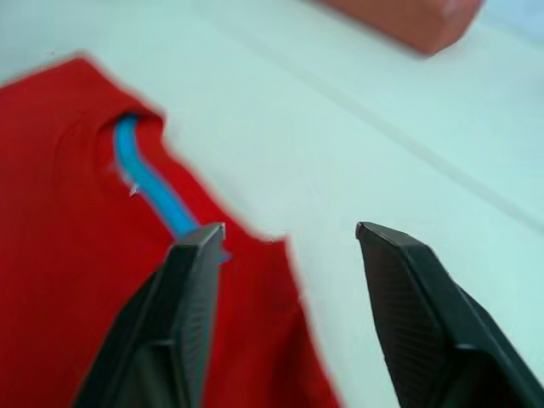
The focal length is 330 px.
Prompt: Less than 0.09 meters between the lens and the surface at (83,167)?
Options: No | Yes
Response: No

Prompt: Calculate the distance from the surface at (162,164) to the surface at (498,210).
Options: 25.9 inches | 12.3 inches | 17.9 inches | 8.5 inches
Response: 8.5 inches

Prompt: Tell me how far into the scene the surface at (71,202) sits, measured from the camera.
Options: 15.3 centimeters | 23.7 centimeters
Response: 15.3 centimeters

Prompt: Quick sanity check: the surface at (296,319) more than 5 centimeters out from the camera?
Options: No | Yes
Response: Yes

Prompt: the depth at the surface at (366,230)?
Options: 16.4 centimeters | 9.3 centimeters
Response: 9.3 centimeters

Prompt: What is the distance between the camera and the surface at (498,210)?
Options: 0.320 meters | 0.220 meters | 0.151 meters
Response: 0.220 meters

